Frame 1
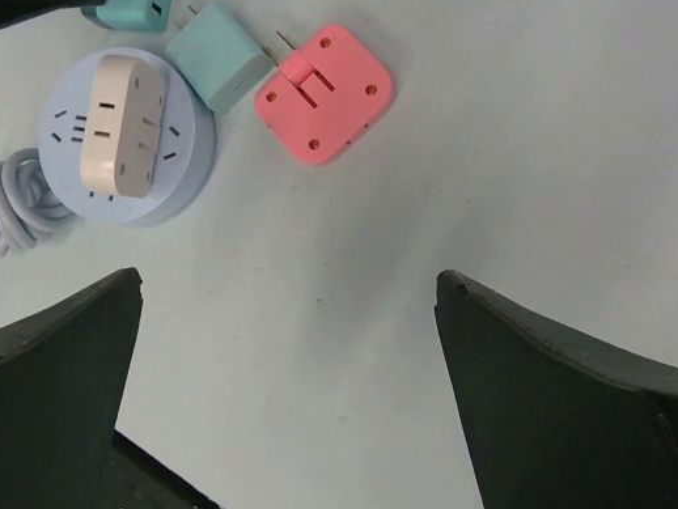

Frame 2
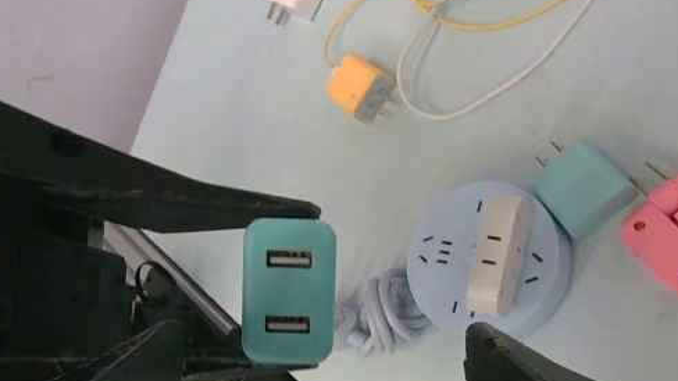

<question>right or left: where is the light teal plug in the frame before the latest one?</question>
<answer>left</answer>
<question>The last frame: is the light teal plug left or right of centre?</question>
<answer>right</answer>
